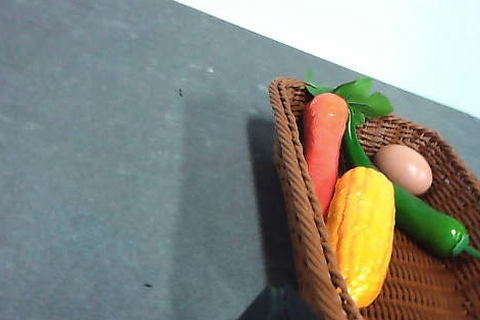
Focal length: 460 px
Operator: Based on the photo, which is farther from the gripper's fingertips: the egg or the corn?
Options: the egg | the corn
Robot: the egg
Operator: Compared with the egg, is the green pepper down or up in the picture?
Options: up | down
Robot: down
Operator: Which way must the green pepper move, left or right in the image, to line up with the gripper?
Options: left | right
Robot: left
Operator: Would the fingertips end up short of the green pepper if the gripper moved forward exactly 50 centimetres?
Options: Yes | No
Robot: No
